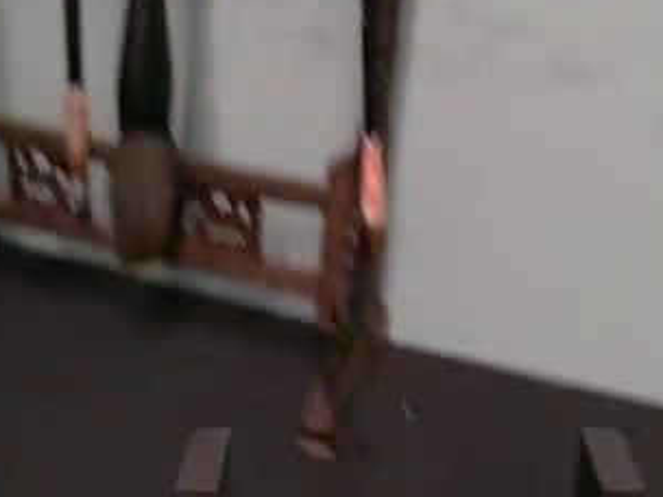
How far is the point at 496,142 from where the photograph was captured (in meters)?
0.40

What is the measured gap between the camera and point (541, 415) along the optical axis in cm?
41.6

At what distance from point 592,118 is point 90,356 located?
0.27 metres

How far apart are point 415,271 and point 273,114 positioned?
0.358 ft

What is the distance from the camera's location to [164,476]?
14.57 inches

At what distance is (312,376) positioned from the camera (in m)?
0.43

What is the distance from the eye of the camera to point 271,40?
42.3 cm

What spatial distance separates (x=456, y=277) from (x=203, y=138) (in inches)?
6.01

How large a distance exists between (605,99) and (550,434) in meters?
0.16

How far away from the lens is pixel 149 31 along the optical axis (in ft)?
1.18

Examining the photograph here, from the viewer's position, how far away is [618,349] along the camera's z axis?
1.385 ft

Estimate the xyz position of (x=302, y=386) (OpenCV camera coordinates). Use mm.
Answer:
(-14, 67, 428)

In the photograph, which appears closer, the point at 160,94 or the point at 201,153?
the point at 160,94

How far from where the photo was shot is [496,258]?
0.43 metres

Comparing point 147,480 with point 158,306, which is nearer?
point 147,480

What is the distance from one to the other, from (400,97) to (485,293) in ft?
0.36

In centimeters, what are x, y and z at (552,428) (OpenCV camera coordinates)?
(10.5, 8.5, 40.9)

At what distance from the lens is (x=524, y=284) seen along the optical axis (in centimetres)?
42.6

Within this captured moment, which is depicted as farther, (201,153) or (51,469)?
(201,153)

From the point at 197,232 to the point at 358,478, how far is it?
139 millimetres

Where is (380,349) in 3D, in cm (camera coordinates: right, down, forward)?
(2.6, 5.2, 45.2)
